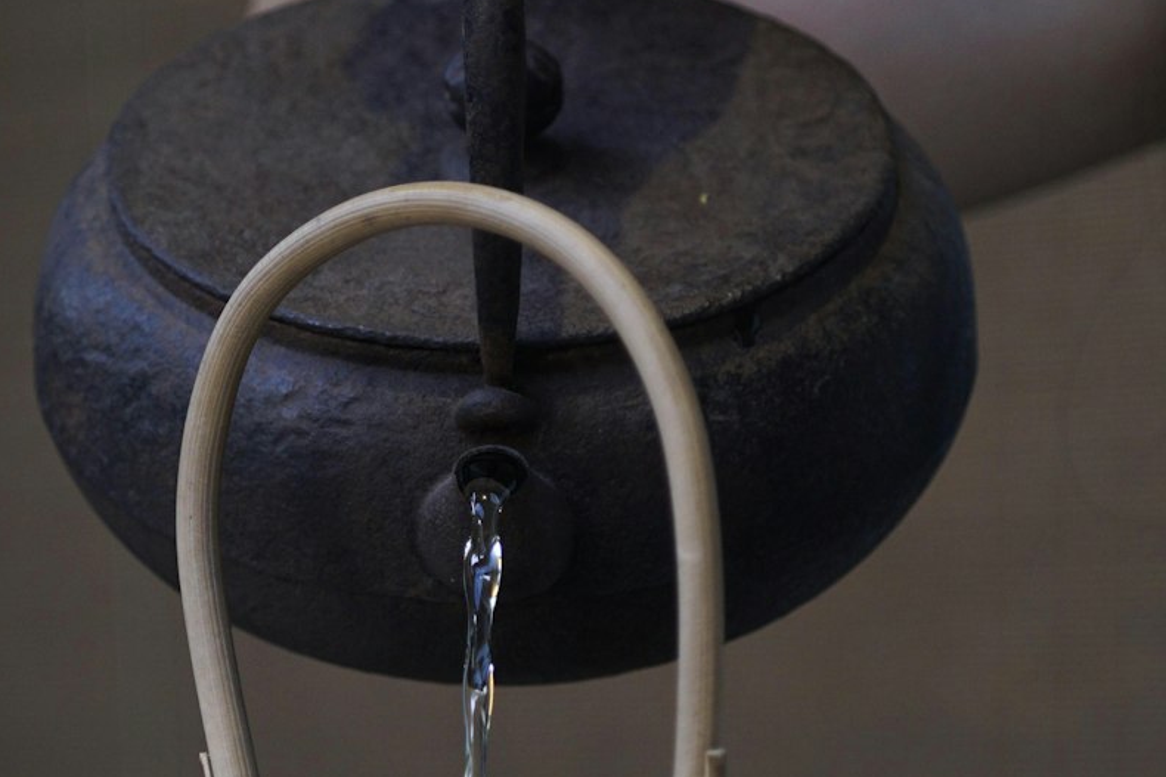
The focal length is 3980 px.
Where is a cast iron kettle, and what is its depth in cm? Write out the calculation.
Location: (501, 347)
Opposite edges: (37, 300), (966, 285)
Size in pixels = √((966 − 37)² + (300 − 285)²) = 929 px
Physical size ≈ 20.8 cm
Depth = focal length × physical size ÷ size in pixels = 3980 × 20.8 ÷ 929 = 89.1 cm
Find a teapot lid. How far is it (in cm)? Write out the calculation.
Location: (628, 155)
Opposite edges: (108, 155), (895, 164)
Size in pixels = √((895 − 108)² + (164 − 155)²) = 787 px
Physical size ≈ 18.1 cm
Depth = focal length × physical size ÷ size in pixels = 3980 × 18.1 ÷ 787 = 91.5 cm
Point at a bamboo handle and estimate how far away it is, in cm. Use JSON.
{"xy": [687, 532], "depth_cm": 76.6}
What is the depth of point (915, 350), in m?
0.91
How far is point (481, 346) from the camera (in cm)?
83.9
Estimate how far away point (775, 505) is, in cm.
88.5
